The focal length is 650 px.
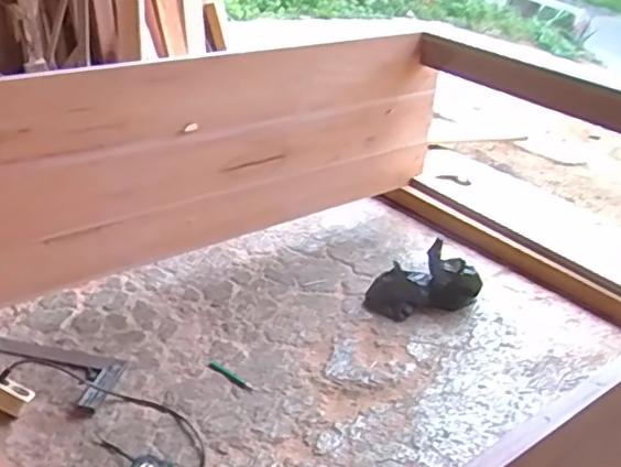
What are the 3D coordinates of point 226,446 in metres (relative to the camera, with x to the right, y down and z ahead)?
(-0.164, 0.414, 1.267)

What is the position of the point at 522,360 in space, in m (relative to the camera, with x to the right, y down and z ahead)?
(0.506, 0.304, 1.556)

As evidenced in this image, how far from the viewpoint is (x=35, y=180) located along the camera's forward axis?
140.1 cm

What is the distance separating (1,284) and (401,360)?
92.7 centimetres

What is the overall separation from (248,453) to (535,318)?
860mm

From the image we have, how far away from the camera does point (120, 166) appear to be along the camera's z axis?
1.526m

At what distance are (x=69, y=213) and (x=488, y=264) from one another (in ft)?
3.881

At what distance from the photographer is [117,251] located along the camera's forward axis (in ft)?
5.300

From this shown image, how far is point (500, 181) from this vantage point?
259.2 centimetres

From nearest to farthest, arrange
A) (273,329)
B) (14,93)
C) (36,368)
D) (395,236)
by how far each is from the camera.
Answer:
(14,93), (36,368), (273,329), (395,236)

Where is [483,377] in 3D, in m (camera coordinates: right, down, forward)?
(0.399, 0.331, 1.499)

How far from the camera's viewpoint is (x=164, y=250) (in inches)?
67.39

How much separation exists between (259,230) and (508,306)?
0.730 meters

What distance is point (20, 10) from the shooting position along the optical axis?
221.7 cm

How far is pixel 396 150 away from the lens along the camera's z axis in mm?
2127

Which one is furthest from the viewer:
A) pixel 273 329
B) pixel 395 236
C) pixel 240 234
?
pixel 395 236

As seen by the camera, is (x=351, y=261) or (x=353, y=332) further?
(x=351, y=261)

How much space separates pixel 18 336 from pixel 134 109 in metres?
0.597

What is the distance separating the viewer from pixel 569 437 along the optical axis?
593 mm

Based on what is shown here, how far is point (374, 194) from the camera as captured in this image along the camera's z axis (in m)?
2.169

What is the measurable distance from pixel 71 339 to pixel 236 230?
20.77 inches

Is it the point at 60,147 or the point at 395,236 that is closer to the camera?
the point at 60,147

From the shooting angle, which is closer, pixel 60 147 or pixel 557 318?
pixel 60 147
